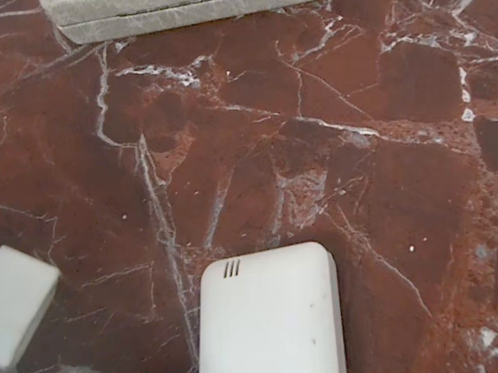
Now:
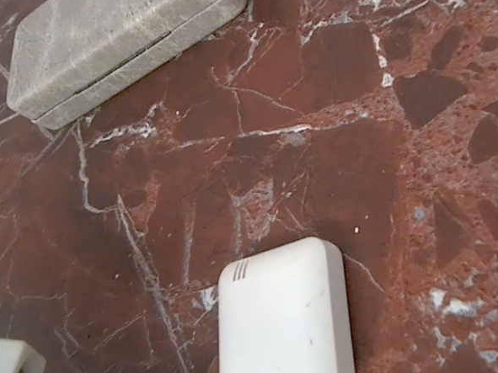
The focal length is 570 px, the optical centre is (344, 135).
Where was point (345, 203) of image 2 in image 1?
[403, 219]
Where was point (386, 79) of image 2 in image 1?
[467, 114]
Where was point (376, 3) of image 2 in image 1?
[468, 39]
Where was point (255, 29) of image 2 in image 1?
[332, 20]
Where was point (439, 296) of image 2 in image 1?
[489, 336]
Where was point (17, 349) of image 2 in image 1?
[52, 275]
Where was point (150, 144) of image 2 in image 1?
[190, 94]
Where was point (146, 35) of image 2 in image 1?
out of view
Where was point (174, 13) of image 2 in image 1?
out of view
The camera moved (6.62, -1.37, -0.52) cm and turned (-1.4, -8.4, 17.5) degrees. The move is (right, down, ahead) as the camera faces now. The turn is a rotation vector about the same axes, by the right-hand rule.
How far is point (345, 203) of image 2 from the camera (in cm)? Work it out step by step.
Same point in image 1: (403, 219)
Lens distortion: small
Without the rotation = (403, 219) rotated by (1.4, 8.4, -17.5) degrees = (509, 172)
Disparity in x = 509 - 345 = 164 px
Pixels from centre = 509 - 344 = 165 px
Depth = (focal length · move right - pixels from centre · move ahead) / disparity = (570 · 6.62 - 165 · (-0.52)) / 164 = (3773.4 - (-85.8)) / 164 = 3859.2 / 164 = 23.5 cm
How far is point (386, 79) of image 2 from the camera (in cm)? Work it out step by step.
Same point in image 1: (467, 114)
Lens distortion: small
Without the rotation = (467, 114) rotated by (1.4, 8.4, -17.5) degrees = (542, 48)
Disparity in x = 542 - 386 = 156 px
Pixels from centre = 542 - 344 = 198 px
Depth = (focal length · move right - pixels from centre · move ahead) / disparity = (570 · 6.62 - 198 · (-0.52)) / 156 = (3773.4 - (-102.96)) / 156 = 3876.36 / 156 = 24.8 cm
